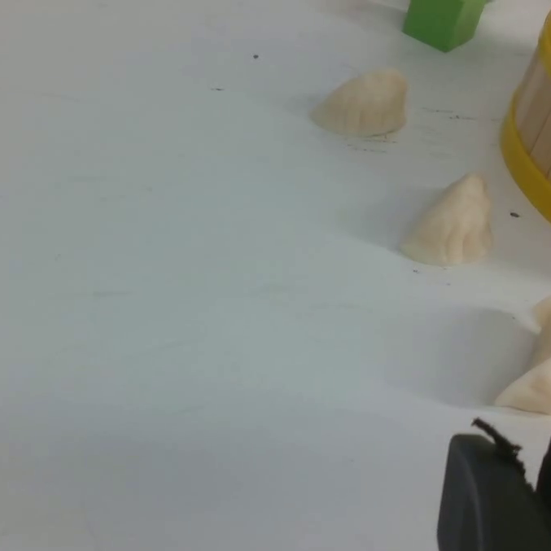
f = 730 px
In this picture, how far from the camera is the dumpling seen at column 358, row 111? approx. 380 mm
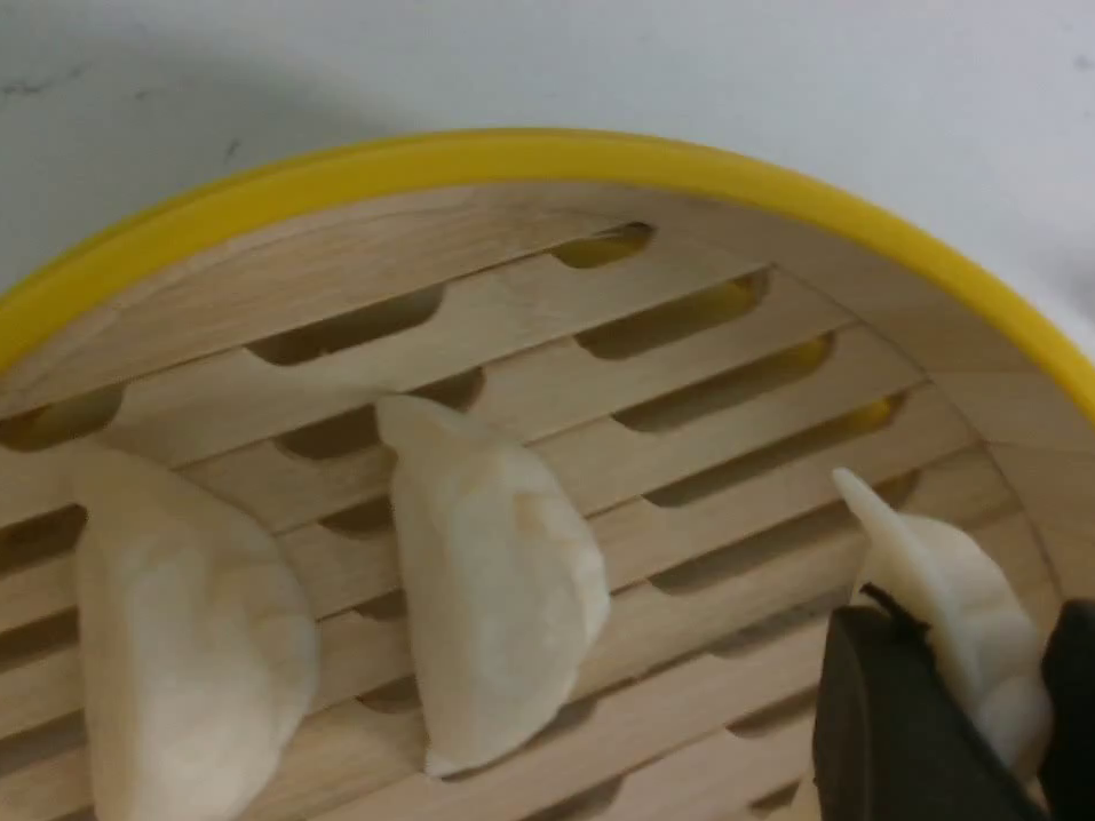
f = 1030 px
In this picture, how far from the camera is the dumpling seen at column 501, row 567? approx. 141 mm
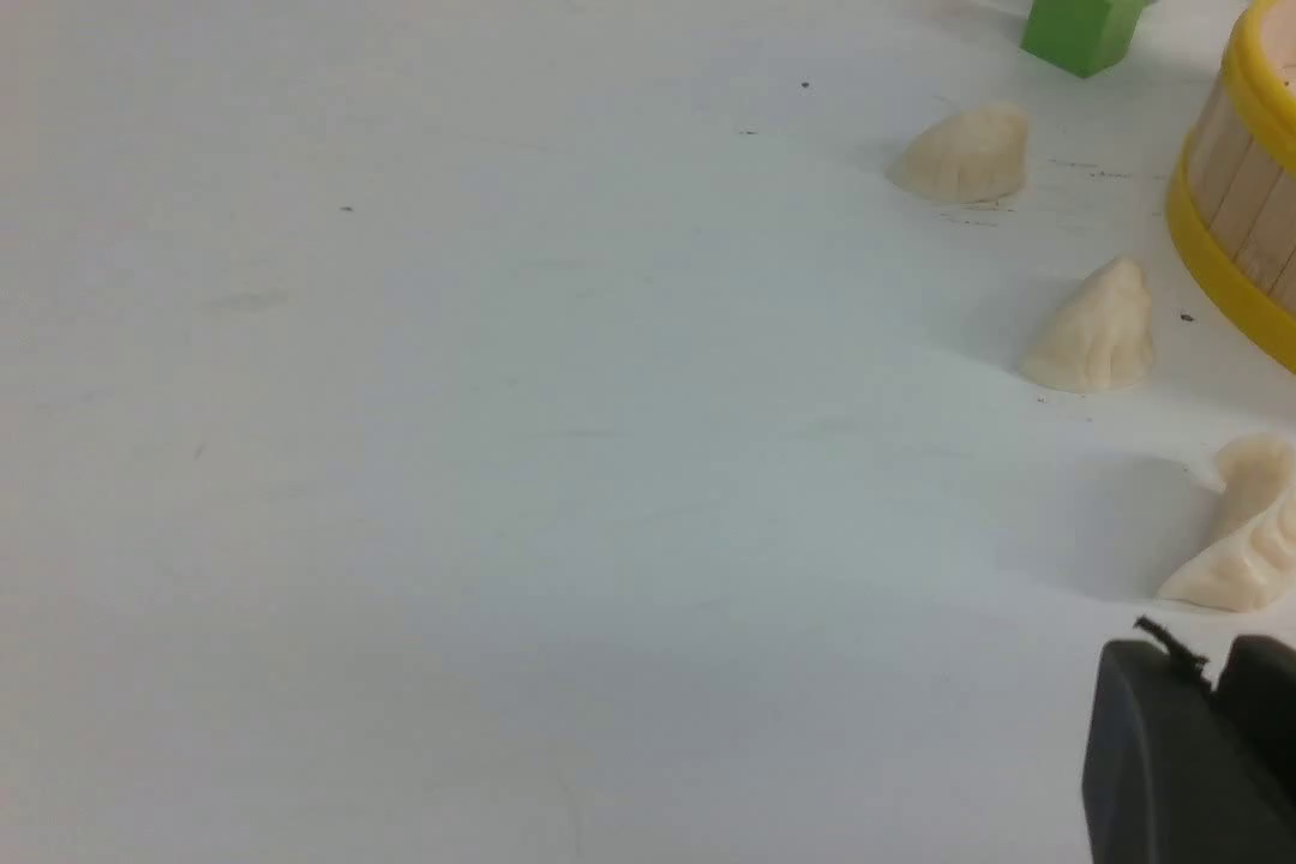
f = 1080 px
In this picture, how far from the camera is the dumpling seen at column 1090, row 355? approx. 329 mm
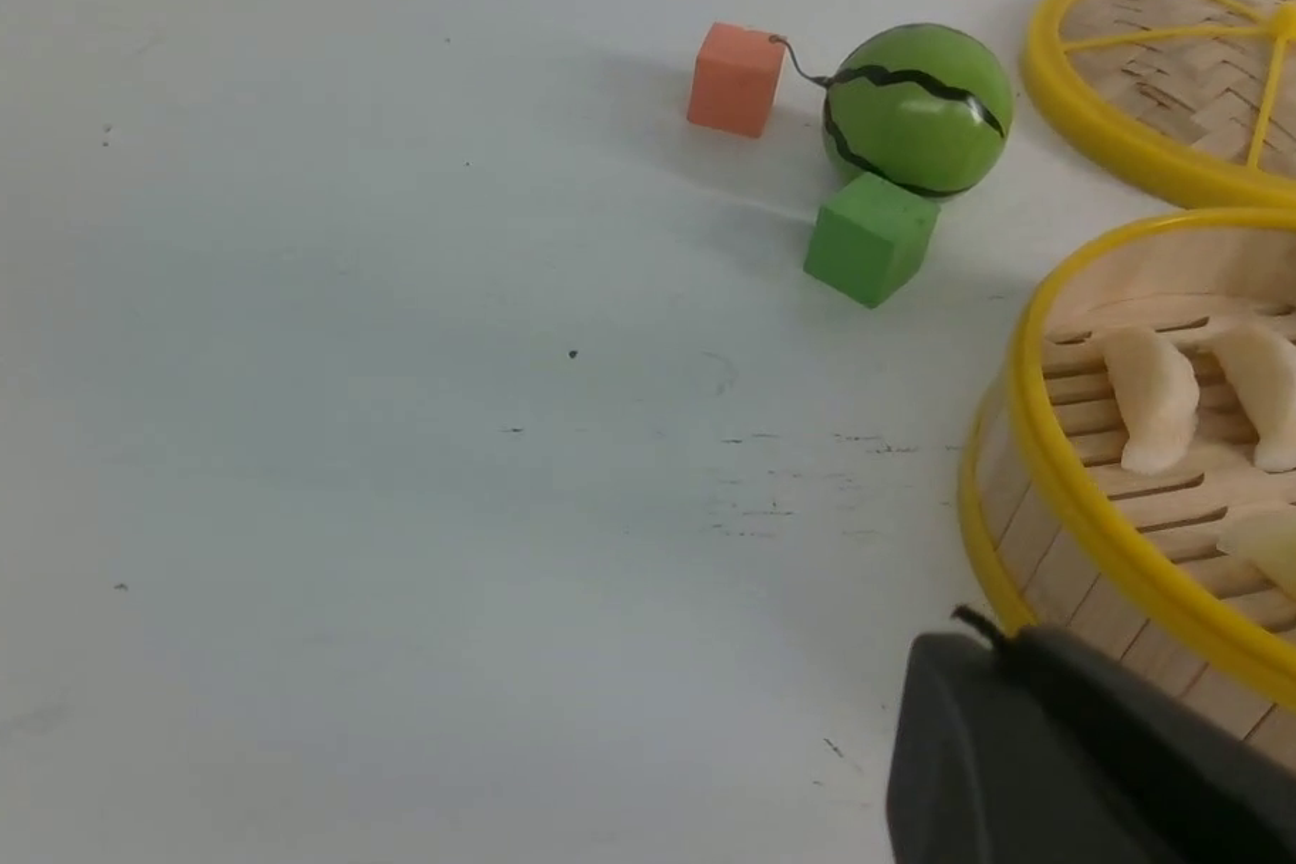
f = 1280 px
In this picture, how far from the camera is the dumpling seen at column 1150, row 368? approx. 423 mm
